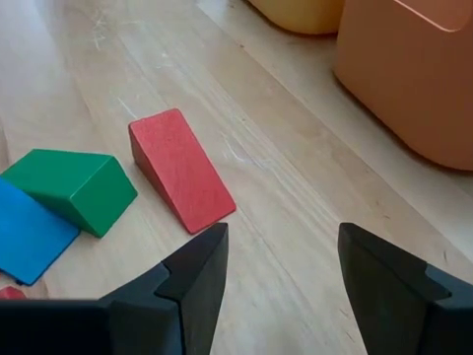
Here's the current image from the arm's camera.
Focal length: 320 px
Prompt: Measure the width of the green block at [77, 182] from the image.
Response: 31 mm

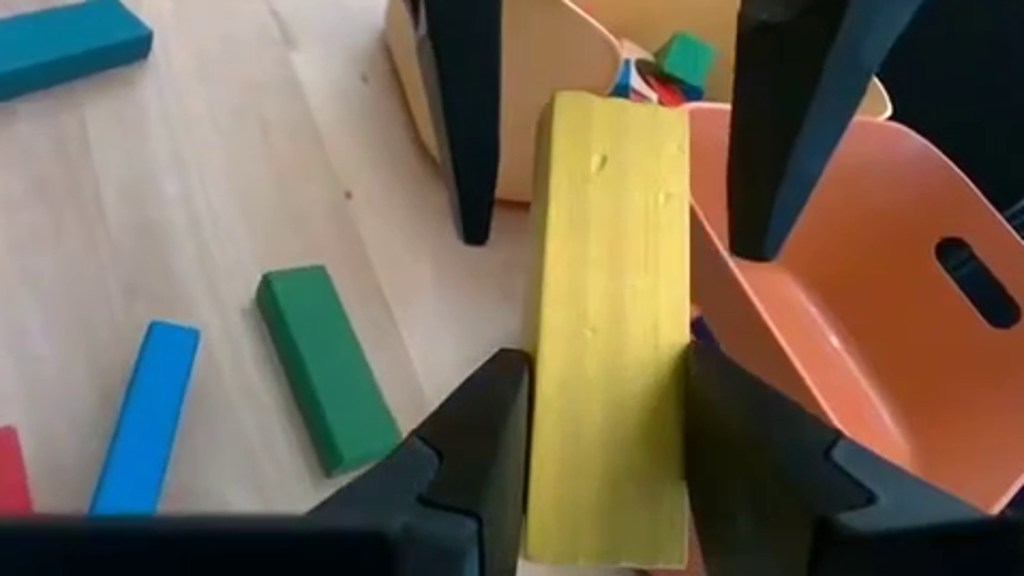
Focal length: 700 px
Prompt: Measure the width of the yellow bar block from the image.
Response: 25 mm

